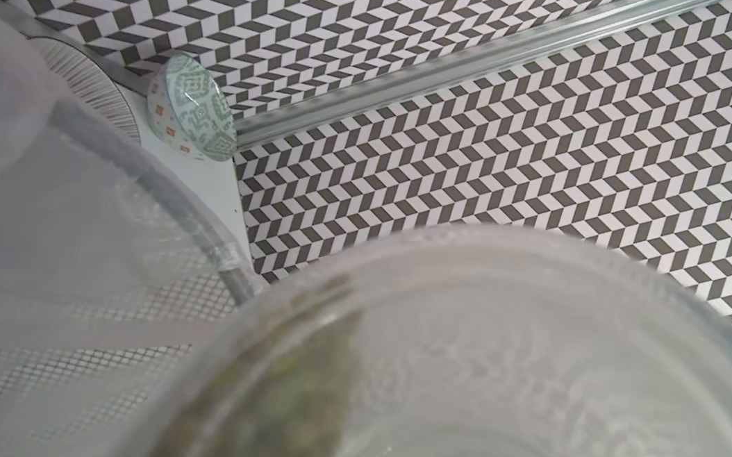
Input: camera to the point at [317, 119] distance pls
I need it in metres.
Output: 0.756m
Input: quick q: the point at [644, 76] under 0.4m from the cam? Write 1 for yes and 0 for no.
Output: 0
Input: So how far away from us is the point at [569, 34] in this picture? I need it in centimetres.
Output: 64.7cm
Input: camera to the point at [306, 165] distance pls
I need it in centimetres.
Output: 77.1cm
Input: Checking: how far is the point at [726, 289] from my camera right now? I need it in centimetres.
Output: 57.6cm
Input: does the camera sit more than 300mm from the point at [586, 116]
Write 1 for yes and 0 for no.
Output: 1
